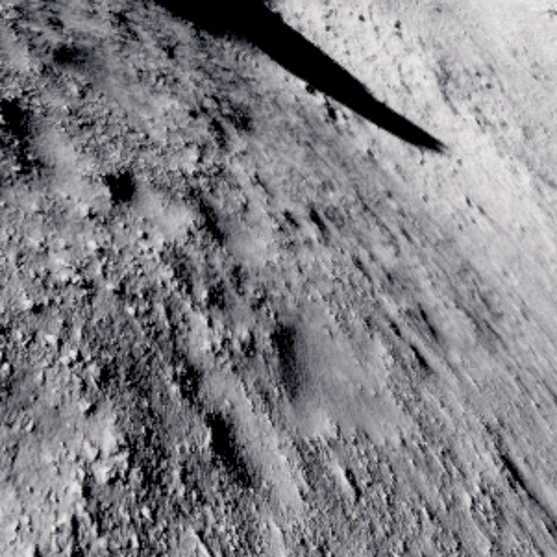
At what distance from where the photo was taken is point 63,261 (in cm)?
354

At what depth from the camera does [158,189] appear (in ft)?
17.7

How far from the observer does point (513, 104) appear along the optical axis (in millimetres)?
33509

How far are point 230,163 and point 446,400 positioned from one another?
366cm

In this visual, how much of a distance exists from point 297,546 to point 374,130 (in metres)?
17.1

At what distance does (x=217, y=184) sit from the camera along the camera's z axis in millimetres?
6709

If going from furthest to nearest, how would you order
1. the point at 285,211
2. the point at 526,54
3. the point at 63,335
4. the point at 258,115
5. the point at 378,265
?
the point at 526,54 → the point at 258,115 → the point at 378,265 → the point at 285,211 → the point at 63,335

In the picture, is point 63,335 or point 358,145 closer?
point 63,335

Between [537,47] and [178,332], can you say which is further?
[537,47]

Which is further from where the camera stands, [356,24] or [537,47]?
[537,47]

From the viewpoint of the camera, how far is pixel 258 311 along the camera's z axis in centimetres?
511

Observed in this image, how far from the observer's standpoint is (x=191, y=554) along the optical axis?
288 centimetres

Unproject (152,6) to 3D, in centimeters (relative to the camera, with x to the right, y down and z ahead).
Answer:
(-269, -587, 1174)

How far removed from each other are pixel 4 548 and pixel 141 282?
208 cm

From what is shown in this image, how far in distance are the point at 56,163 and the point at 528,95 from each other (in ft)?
125

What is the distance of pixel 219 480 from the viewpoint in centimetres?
335

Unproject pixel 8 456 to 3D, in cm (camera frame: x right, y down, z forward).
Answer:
(-109, 70, 244)

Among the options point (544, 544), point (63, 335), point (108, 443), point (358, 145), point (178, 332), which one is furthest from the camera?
point (358, 145)

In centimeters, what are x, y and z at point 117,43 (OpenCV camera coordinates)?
(-237, -346, 806)

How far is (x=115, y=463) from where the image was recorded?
286cm

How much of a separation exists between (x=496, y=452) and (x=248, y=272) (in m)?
3.21

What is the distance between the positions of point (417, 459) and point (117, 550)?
10.7 ft

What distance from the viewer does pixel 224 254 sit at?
5.45 meters
